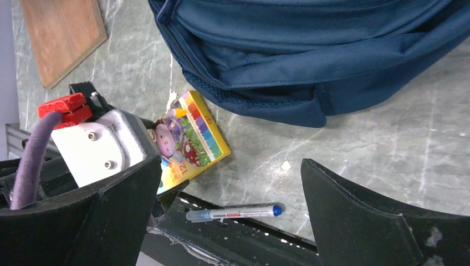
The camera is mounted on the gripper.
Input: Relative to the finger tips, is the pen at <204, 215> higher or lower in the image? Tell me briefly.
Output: In the image, the pen at <204, 215> appears lower than the finger tips.
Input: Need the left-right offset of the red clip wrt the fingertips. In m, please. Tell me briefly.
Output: About 0.086 m left, I think.
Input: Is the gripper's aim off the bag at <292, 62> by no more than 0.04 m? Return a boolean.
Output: False
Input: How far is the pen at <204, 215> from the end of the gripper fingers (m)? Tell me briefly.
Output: 0.180 m, roughly.
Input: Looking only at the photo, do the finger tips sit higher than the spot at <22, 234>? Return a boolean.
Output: True.
